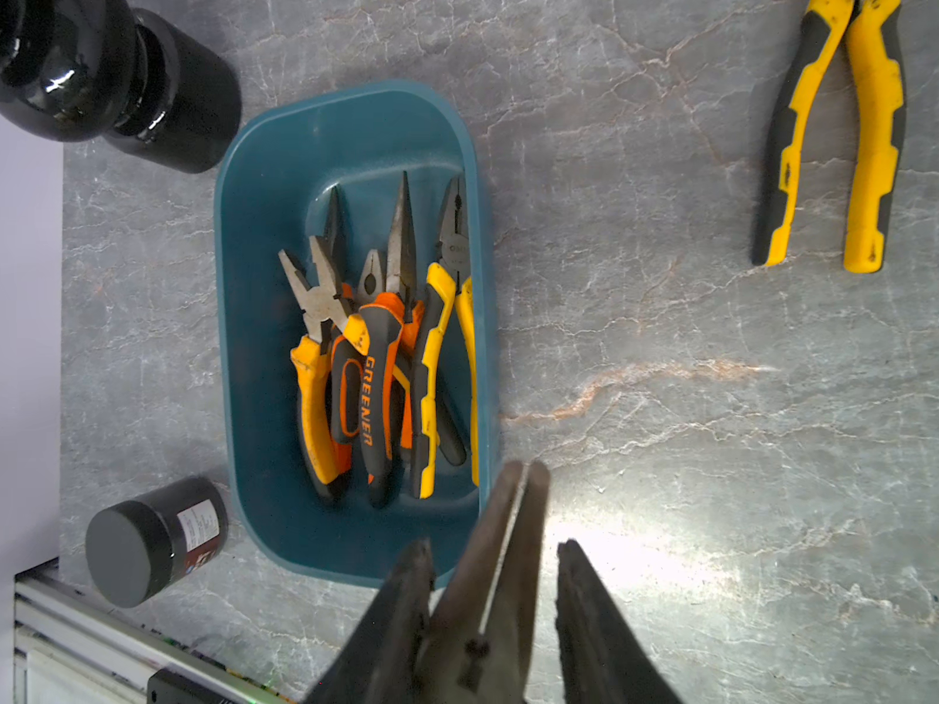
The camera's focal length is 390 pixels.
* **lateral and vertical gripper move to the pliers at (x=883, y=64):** 7.0 inches to the right, 4.5 inches up
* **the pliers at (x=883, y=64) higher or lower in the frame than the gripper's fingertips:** higher
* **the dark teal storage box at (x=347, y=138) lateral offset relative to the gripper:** 3.5 inches to the left
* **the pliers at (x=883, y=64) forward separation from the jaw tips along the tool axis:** 6.0 inches
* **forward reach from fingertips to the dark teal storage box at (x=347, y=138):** 8.0 inches
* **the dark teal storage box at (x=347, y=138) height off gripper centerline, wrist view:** 3.3 inches up
